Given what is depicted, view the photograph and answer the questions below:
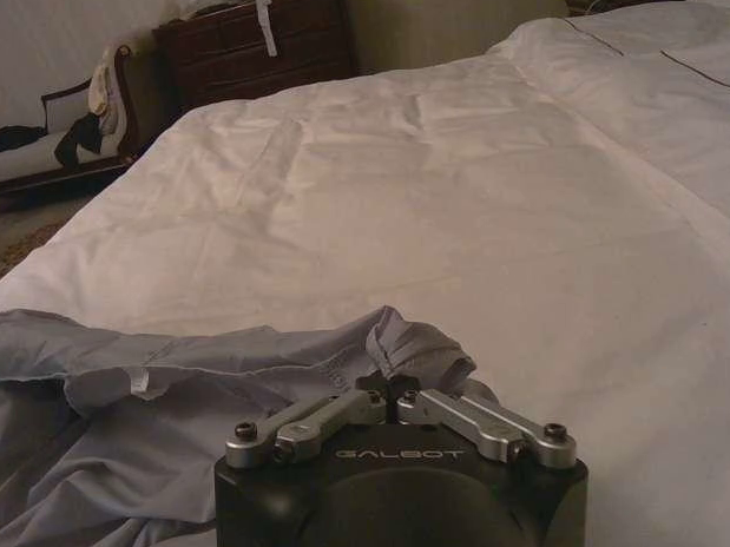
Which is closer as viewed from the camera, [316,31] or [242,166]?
[242,166]

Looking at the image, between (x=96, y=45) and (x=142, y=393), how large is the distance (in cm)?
383.7

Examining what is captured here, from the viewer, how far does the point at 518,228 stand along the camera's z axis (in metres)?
0.572

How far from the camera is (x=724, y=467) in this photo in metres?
0.296

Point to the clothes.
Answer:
(168,393)

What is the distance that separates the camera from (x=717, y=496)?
28.4 cm

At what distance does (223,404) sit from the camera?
33.6cm

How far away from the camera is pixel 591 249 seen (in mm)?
504

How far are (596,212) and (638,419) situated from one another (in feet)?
0.980

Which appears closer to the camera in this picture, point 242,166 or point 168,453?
point 168,453

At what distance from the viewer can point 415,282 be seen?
53.3cm

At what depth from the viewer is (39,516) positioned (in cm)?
32.9

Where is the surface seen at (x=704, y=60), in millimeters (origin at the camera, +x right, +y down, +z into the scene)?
(552, -347, 753)

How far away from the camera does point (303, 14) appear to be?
273.8 centimetres

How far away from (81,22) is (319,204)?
3513 mm

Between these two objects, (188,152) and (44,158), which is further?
(44,158)

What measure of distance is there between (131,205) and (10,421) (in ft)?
2.094

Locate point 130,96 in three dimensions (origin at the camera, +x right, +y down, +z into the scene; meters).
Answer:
(-1.413, -1.070, 2.757)
